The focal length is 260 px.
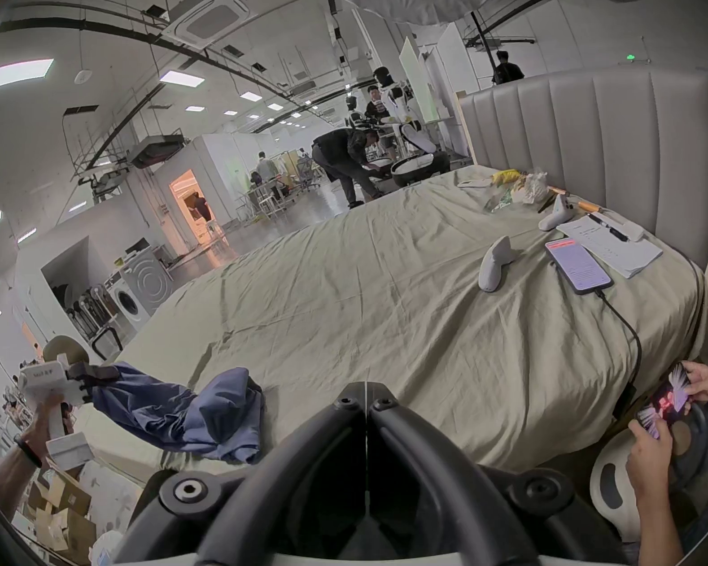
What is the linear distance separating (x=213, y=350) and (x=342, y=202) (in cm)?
368.8

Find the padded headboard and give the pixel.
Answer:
(597, 137)

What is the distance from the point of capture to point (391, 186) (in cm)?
344.8

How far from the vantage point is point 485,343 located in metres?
0.322

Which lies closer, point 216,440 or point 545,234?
point 216,440

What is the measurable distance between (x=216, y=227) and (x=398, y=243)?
713.7 cm

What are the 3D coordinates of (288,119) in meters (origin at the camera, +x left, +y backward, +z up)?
(1.975, -6.311, 4.741)

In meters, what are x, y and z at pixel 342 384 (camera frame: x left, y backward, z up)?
(0.019, -0.365, -0.153)

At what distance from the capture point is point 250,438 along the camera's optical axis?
314 millimetres

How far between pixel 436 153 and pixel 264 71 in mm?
7009

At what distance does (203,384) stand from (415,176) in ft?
9.428

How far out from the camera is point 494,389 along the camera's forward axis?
0.862 ft

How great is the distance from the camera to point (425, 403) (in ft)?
0.954

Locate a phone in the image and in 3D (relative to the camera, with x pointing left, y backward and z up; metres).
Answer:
(579, 265), at (-0.397, -0.332, 0.028)

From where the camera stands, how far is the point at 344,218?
3.618ft

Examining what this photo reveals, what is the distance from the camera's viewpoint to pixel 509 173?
734 millimetres

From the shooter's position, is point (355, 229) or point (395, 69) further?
point (395, 69)

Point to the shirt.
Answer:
(194, 411)

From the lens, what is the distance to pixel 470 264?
1.577 ft

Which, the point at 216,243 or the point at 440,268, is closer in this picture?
the point at 440,268
